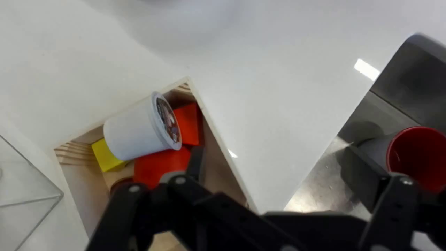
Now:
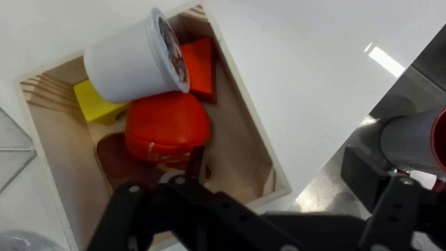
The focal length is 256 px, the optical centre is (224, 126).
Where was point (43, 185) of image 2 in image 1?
[66, 224]
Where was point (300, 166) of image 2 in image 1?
[275, 195]
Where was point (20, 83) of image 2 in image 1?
[54, 149]
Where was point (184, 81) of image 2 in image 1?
[177, 141]
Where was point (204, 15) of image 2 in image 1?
[189, 90]
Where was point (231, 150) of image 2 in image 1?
[219, 185]
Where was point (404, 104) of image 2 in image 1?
[371, 128]
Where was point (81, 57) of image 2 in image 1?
[99, 127]
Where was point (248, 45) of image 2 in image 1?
[228, 99]
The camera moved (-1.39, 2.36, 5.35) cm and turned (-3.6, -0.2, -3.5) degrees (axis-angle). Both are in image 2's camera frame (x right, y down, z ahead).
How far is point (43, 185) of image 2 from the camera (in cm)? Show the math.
Same point in image 1: (66, 224)
Lens distortion: small
Without the rotation = (66, 224) rotated by (3.6, 0.2, 3.5) degrees = (65, 196)
Shift in x = 65 - 43 = 22 px
Pixels from centre = 65 - 224 = -159 px
Depth = (focal length * move right - pixels from centre * move ahead) / shift = (256 * (-1.39) - (-159) * 5.35) / 22 = (-355.84 - (-850.65)) / 22 = 494.81 / 22 = 22.5 cm
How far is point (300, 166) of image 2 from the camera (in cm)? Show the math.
Same point in image 1: (275, 195)
Lens distortion: small
Without the rotation = (275, 195) rotated by (3.6, 0.2, 3.5) degrees = (271, 181)
Shift in x = 271 - 300 = -29 px
Pixels from centre = 271 - 224 = 47 px
Depth = (focal length * move right - pixels from centre * move ahead) / shift = (256 * (-1.39) - 47 * 5.35) / (-29) = (-355.84 - 251.45) / (-29) = -607.29 / (-29) = 20.9 cm
